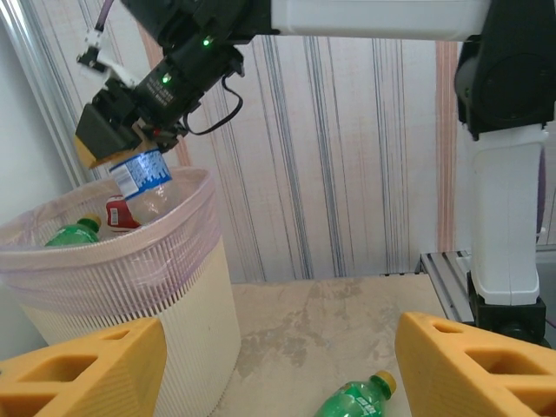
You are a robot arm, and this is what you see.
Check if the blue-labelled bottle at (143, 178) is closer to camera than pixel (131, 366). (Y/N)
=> N
